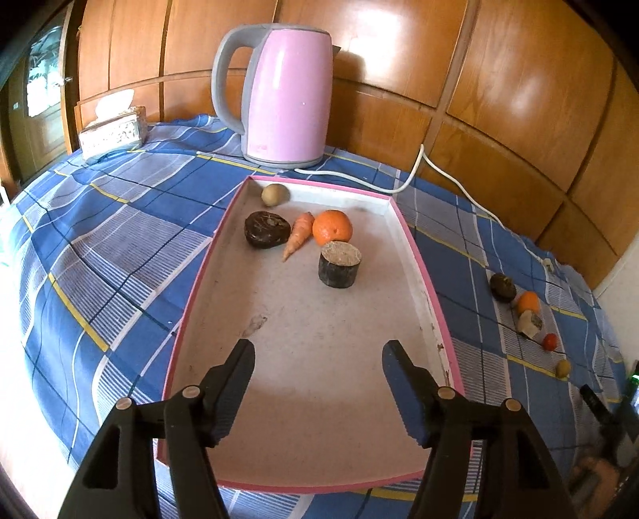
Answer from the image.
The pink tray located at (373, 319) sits 198 mm from the camera.
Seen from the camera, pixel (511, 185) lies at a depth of 389 mm.
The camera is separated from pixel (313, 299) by 201 mm.
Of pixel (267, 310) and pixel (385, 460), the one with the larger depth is pixel (267, 310).
